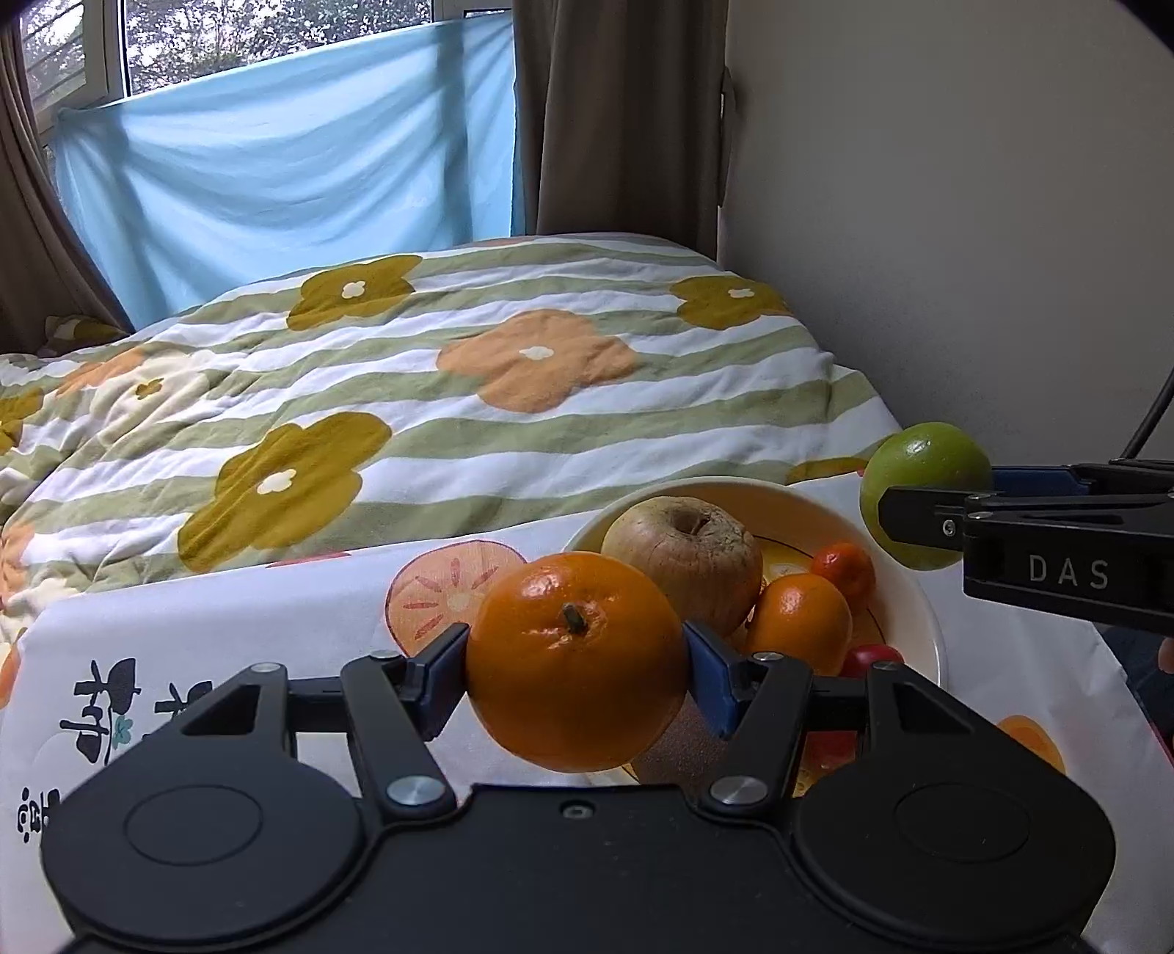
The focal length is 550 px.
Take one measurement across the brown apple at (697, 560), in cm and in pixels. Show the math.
Actual span: about 6.9 cm
Edges: (632, 505), (753, 606)
Apparent span = sqrt((753 - 632)^2 + (606 - 505)^2) = 158 px
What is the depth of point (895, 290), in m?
0.80
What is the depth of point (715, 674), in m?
0.11
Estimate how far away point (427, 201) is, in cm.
125.5
